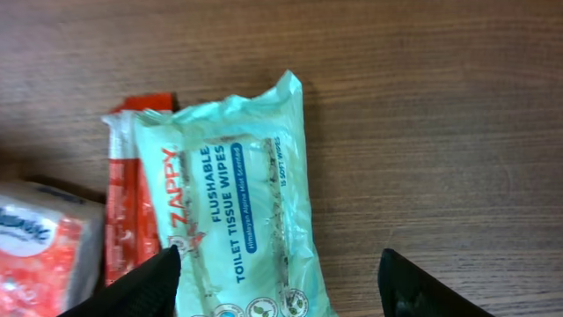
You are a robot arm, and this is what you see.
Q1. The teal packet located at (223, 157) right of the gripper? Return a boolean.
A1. False

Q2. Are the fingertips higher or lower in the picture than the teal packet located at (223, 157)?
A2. The fingertips are lower in the picture.

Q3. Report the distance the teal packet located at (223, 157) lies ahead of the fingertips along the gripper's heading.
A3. Around 3.6 centimetres to go.

